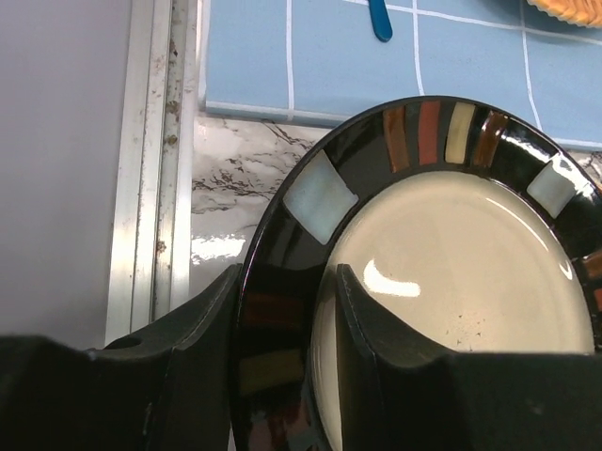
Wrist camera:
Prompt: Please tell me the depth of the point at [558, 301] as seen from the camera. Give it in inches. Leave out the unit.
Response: 7.6

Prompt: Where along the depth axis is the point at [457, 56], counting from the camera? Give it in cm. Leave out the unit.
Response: 23.7

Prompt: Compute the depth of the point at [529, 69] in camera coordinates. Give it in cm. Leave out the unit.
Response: 24.8

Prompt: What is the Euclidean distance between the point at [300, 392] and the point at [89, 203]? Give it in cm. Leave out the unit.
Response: 14.1

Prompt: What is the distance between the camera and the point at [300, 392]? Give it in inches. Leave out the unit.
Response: 5.6

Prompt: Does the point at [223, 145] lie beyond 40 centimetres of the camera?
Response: no

